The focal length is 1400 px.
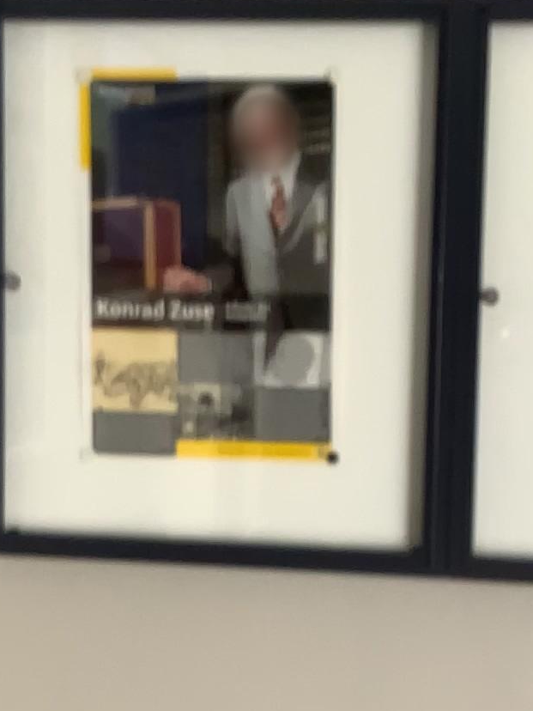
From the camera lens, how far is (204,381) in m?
2.83

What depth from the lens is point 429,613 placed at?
2.77m

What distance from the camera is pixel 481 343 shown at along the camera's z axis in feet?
8.70

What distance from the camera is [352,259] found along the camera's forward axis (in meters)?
2.75

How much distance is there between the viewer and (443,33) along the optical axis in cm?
264

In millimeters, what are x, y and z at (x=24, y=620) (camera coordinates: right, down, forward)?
(-504, 552, 2936)

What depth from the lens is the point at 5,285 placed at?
2.86 metres

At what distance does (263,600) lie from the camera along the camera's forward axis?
9.29ft

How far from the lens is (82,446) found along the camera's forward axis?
9.45 feet

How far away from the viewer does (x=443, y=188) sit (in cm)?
265

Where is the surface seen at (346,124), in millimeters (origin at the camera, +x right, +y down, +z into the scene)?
(157, -452, 2742)
